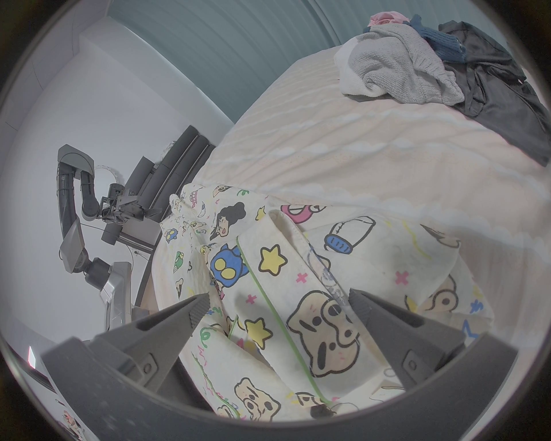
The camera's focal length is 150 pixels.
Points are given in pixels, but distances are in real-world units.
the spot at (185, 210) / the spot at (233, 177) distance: 0.135 meters
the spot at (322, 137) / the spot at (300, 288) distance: 0.206 meters
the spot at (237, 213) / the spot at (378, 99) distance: 0.293 meters
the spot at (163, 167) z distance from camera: 1.385 meters
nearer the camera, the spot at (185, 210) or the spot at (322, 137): the spot at (322, 137)
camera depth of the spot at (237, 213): 0.201 meters
